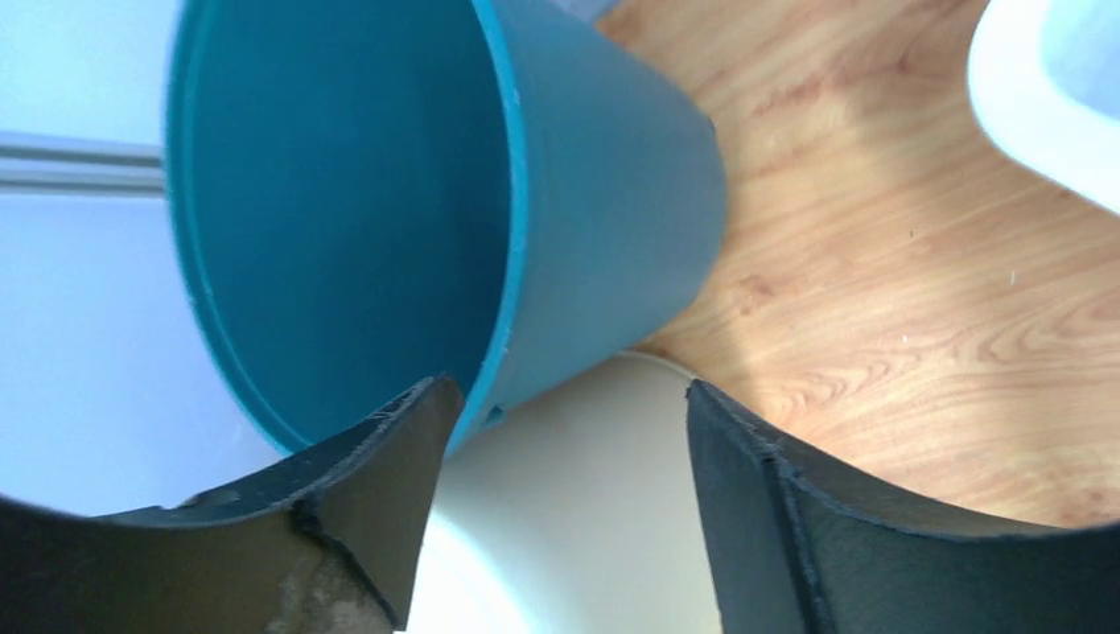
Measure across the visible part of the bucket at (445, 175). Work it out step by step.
Real size: about 31.4 cm
Edges: (173, 225), (723, 225)
Apparent size = 723 - 173 = 550 px
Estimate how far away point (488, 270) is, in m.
0.412
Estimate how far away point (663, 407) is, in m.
0.408
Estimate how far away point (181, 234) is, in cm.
29.1
